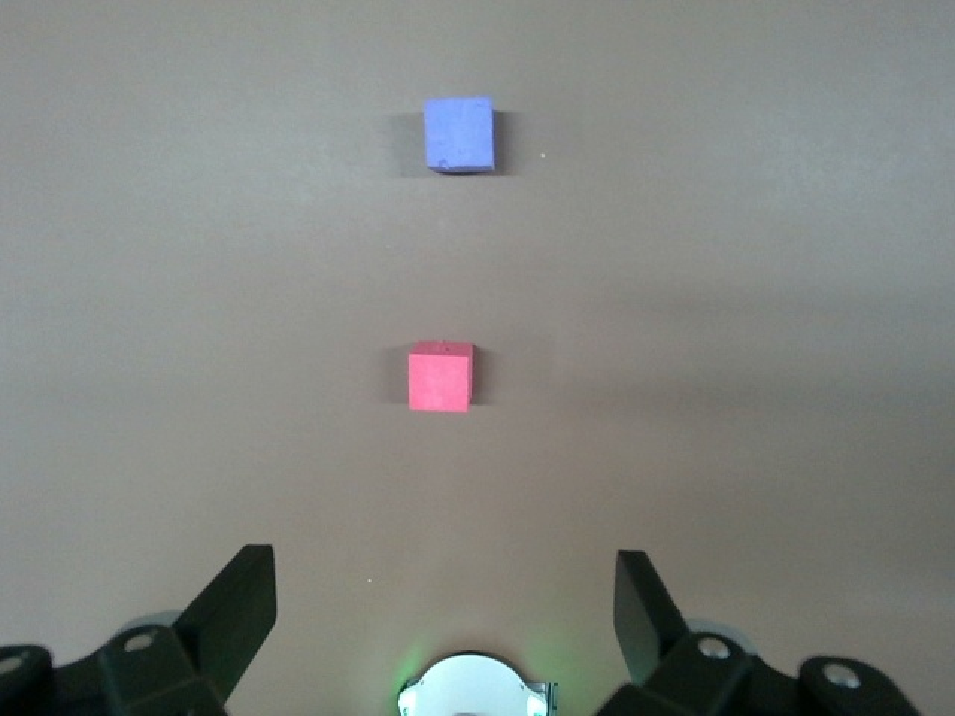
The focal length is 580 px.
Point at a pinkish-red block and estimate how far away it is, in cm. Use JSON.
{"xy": [439, 364], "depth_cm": 57.8}
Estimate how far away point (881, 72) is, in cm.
54.8
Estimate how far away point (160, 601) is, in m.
0.732
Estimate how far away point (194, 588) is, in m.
0.725
